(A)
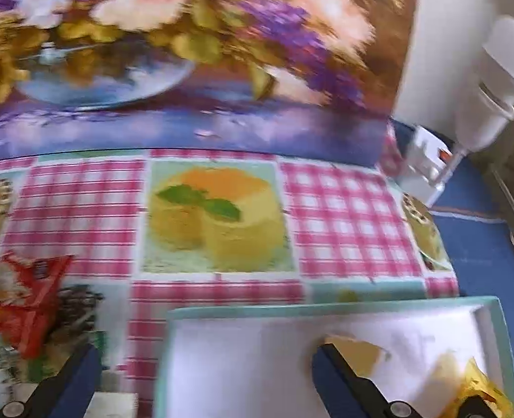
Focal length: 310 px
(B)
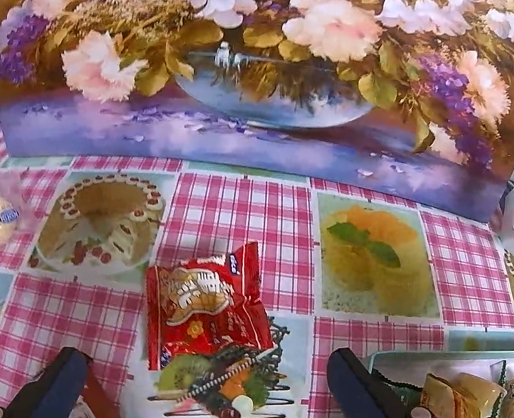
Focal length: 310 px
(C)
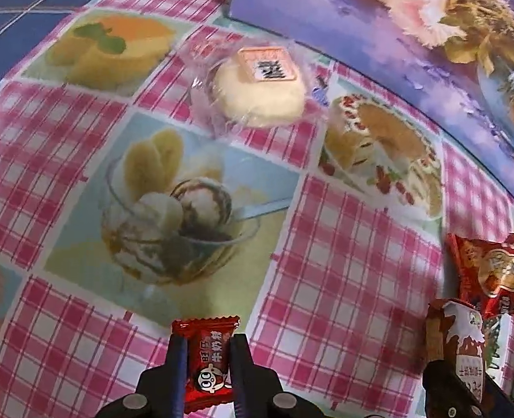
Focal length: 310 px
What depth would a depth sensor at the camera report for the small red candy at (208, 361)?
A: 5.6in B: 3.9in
B

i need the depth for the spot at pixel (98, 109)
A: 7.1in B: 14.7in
A

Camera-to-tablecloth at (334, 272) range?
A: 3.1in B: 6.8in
B

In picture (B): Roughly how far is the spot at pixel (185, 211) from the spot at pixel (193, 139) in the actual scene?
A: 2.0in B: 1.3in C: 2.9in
C

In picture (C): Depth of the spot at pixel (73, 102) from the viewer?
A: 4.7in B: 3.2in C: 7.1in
C

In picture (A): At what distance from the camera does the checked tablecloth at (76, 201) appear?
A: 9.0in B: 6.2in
A

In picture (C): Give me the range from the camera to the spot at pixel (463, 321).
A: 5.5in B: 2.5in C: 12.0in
A

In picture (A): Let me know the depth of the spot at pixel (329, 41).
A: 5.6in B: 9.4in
B

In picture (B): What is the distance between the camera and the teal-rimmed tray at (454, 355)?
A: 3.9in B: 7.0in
B

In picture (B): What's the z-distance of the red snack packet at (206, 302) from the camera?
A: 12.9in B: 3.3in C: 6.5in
C

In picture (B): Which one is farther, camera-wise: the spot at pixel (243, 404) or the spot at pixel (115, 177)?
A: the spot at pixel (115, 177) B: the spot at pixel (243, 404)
A

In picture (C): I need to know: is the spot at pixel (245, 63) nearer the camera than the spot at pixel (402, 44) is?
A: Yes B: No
A

